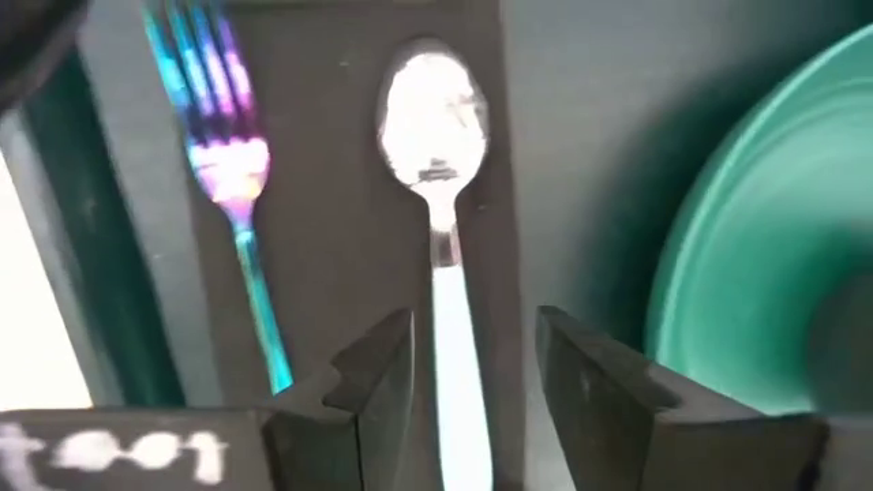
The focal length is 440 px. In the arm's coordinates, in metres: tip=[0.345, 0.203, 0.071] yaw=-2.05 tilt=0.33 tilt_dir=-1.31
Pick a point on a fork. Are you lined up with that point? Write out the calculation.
Fork: at (229, 164)
Where the gripper would land: (422, 276)
Offset right in the picture ≈ -0.070 m
Offset up in the picture ≈ 0.044 m
Picture right, in the arm's axes = (cos(yaw), sin(yaw)) = (cos(-2.05), sin(-2.05)) = (-0.461, -0.887)
Picture up, in the arm's axes = (-sin(yaw), cos(yaw)) = (0.887, -0.461)
Move = offset right × picture right + offset up × picture up = -0.070 × (-0.461, -0.887) + 0.044 × (0.887, -0.461) = (0.071, 0.042) m
New position = tip + move = (0.345, 0.203) + (0.071, 0.042) = (0.416, 0.245) m
Distance to move = √(0.071² + 0.042²) = 0.082 m
Lined up (within 0.02 m)? 0.082 ≥ 0.02, so no
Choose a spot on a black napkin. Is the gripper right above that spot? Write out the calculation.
Black napkin: at (341, 205)
Where the gripper would land: (422, 276)
Offset right in the picture ≈ -0.031 m
Offset up in the picture ≈ 0.029 m
Picture right, in the arm's axes = (cos(yaw), sin(yaw)) = (cos(-2.05), sin(-2.05)) = (-0.461, -0.887)
Picture up, in the arm's axes = (-sin(yaw), cos(yaw)) = (0.887, -0.461)
Move = offset right × picture right + offset up × picture up = -0.031 × (-0.461, -0.887) + 0.029 × (0.887, -0.461) = (0.040, 0.014) m
New position = tip + move = (0.345, 0.203) + (0.040, 0.014) = (0.385, 0.217) m
Distance to move = √(0.040² + 0.014²) = 0.042 m
Lined up (within 0.02 m)? 0.042 ≥ 0.02, so no
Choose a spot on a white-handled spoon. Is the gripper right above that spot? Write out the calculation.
White-handled spoon: at (434, 150)
Where the gripper would land: (422, 276)
Offset right in the picture ≈ 0.003 m
Offset up in the picture ≈ 0.049 m
Picture right, in the arm's axes = (cos(yaw), sin(yaw)) = (cos(-2.05), sin(-2.05)) = (-0.461, -0.887)
Picture up, in the arm's axes = (-sin(yaw), cos(yaw)) = (0.887, -0.461)
Move = offset right × picture right + offset up × picture up = 0.003 × (-0.461, -0.887) + 0.049 × (0.887, -0.461) = (0.042, -0.025) m
New position = tip + move = (0.345, 0.203) + (0.042, -0.025) = (0.387, 0.178) m
Distance to move = √(0.042² + (-0.025)²) = 0.049 m
Lined up (within 0.02 m)? 0.049 ≥ 0.02, so no
